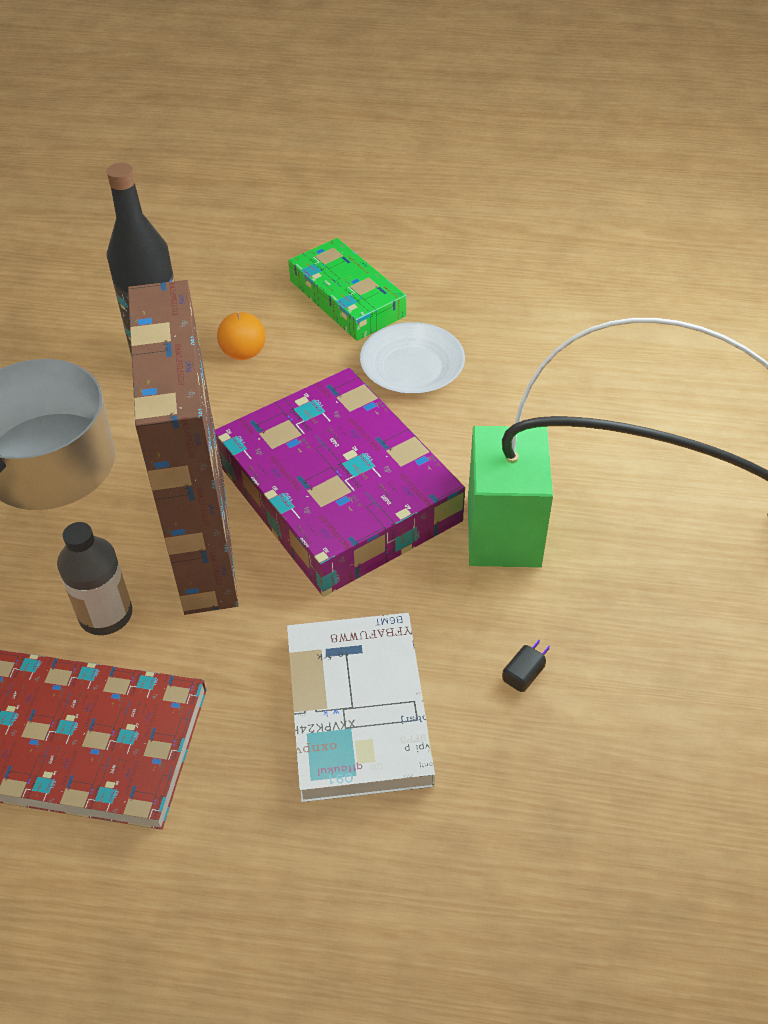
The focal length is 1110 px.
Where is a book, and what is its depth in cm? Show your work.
Pixel: (358, 708)
Endpoints: (294, 713), (422, 699)
Apparent span = √((422 − 294)² + (713 − 699)²) = 129 px
Actual span ≈ 13.3 cm
Distance = focal length × actual span ÷ apparent span = 1110 × 13.3 ÷ 129 = 114.4 cm
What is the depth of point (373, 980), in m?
0.999
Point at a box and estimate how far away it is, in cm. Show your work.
Pixel: (339, 479)
Endpoints: (270, 529), (404, 424)
Apparent span = √((404 − 270)² + (529 − 424)²) = 170 px
Actual span ≈ 20.8 cm
Distance = focal length × actual span ÷ apparent span = 1110 × 20.8 ÷ 170 = 135.8 cm
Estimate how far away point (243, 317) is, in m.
1.493
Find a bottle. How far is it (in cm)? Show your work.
Pixel: (93, 581)
Endpoints: (65, 587), (120, 568)
Apparent span = √((120 − 65)² + (587 − 568)²) = 58 px
Actual span ≈ 6.0 cm
Distance = focal length × actual span ÷ apparent span = 1110 × 6.0 ÷ 58 = 114.8 cm
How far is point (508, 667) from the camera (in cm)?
117.9
